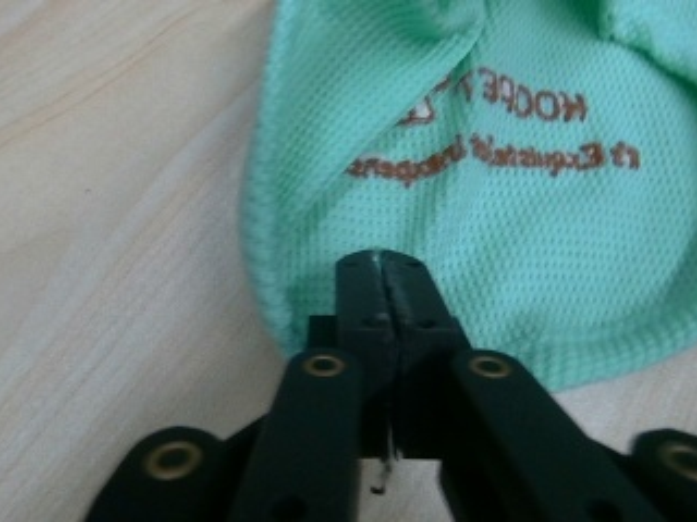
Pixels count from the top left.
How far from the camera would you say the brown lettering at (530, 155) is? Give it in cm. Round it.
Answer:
11 centimeters.
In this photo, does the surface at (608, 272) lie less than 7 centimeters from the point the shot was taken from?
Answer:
Nope.
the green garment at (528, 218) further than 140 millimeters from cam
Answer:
Nope.
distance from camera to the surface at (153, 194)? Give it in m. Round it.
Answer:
0.12 meters.
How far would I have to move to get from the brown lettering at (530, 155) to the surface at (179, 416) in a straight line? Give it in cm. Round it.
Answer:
10 centimeters.
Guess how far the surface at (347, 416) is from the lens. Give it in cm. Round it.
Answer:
6 centimeters.
